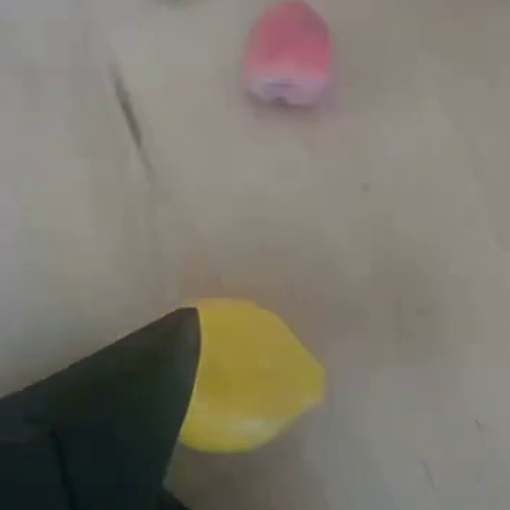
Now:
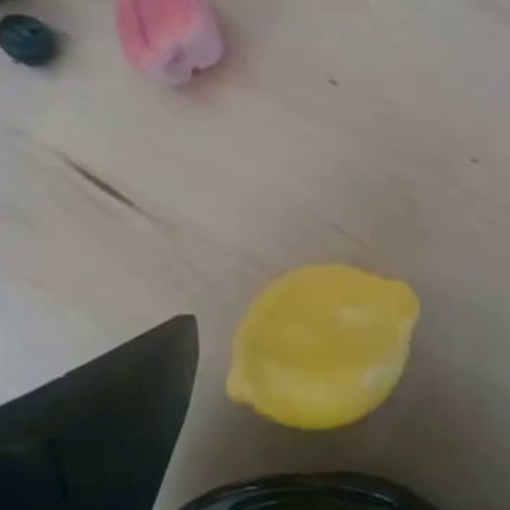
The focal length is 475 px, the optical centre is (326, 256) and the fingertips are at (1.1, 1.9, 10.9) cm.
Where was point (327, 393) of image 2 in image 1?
[216, 419]
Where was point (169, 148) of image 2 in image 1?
[211, 134]
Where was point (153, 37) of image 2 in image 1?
[278, 59]
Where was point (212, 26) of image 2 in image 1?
[323, 83]
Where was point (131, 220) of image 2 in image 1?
[130, 161]
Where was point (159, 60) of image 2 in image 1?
[269, 77]
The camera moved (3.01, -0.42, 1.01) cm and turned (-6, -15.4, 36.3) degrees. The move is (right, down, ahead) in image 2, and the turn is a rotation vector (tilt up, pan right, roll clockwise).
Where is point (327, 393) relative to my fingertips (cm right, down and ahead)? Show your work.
Match in image 1: (216, 419)
Lens distortion: small
Corrected for the turn = (216, 419) rotated by (6, 15.4, -36.3) degrees = (437, 362)
Parallax in x = 437 - 327 = 110 px
Pixels from centre = 437 - 326 = 111 px
Depth = (focal length * move right - pixels from centre * move ahead) / parallax = (475 * 3.01 - 111 * 1.01) / 110 = (1429.75 - 112.11) / 110 = 1317.64 / 110 = 12.0 cm
Right of the camera = (x - centre x) * depth / focal length = (327 - 326) * 12.0 / 475 = 0.0 cm
Down from the camera = (y - centre y) * depth / focal length = (393 - 256) * 12.0 / 475 = 3.5 cm
Offset = (right, down, depth) - fingertips = (0.0, 3.5, 12.0) - (1.1, 1.9, 10.9) = (-1.1, 1.6, 1.1) cm
Between the fingers? no
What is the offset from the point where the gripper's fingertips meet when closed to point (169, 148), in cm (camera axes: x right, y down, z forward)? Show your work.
Match in image 1: (211, 134)
Lens distortion: small
Corrected for the turn = (211, 134) rotated by (6, 15.4, -36.3) degrees = (268, 142)
Parallax in x = 268 - 169 = 99 px
Pixels from centre = 268 - 326 = -58 px
Depth = (focal length * move right - pixels from centre * move ahead) / parallax = (475 * 3.01 - (-58) * 1.01) / 99 = (1429.75 - (-58.58)) / 99 = 1488.33 / 99 = 15.0 cm
Right of the camera = (x - centre x) * depth / focal length = (169 - 326) * 15.0 / 475 = -5.0 cm
Down from the camera = (y - centre y) * depth / focal length = (148 - 256) * 15.0 / 475 = -3.4 cm
Offset = (right, down, depth) - fingertips = (-5.0, -3.4, 15.0) - (1.1, 1.9, 10.9) = (-6.1, -5.3, 4.1) cm
Between the fingers? no
